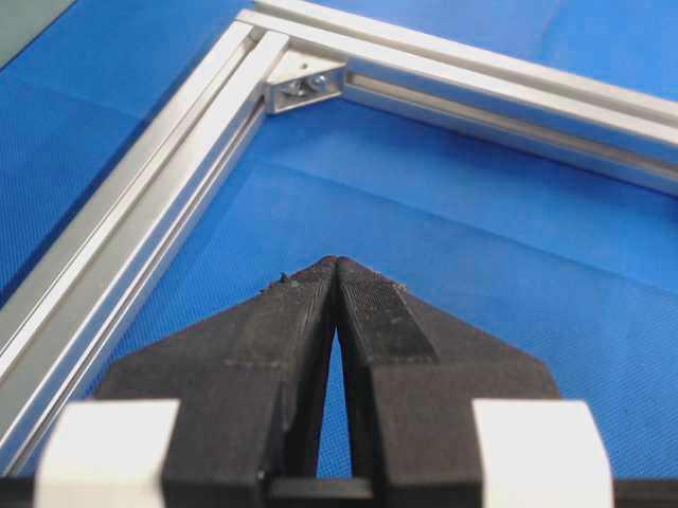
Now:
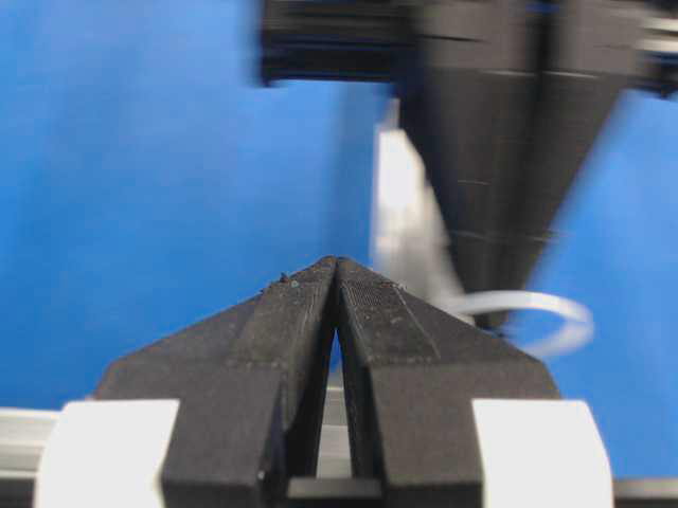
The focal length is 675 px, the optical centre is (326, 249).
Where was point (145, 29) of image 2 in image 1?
[485, 287]
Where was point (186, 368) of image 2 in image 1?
on the gripper
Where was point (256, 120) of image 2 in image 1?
hidden
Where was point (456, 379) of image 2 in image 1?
on the gripper
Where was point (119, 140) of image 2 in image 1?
hidden
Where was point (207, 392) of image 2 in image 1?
on the gripper
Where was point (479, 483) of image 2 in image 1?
on the gripper
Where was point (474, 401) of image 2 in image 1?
on the gripper
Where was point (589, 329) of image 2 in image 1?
out of view
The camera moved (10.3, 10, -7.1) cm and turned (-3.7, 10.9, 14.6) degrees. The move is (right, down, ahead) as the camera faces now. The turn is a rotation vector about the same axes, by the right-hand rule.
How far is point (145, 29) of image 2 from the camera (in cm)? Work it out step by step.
In image 1: (485, 287)
Lens distortion: small
Without the rotation = (485, 287) rotated by (3.7, -10.9, -14.6) degrees = (354, 219)
Parallax in x = 354 − 145 = 209 px
Pixels from centre = 354 − 326 = 28 px
Depth = (focal length × move right − pixels from centre × move ahead) / parallax = (675 × 10.3 − 28 × (-7.1)) / 209 = (6952.5 − (-198.8)) / 209 = 7151.3 / 209 = 34.2 cm
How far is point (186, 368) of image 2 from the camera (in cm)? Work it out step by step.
In image 1: it moves with the camera, so can't triangulate
Depth by eye ≈ 7.4 cm
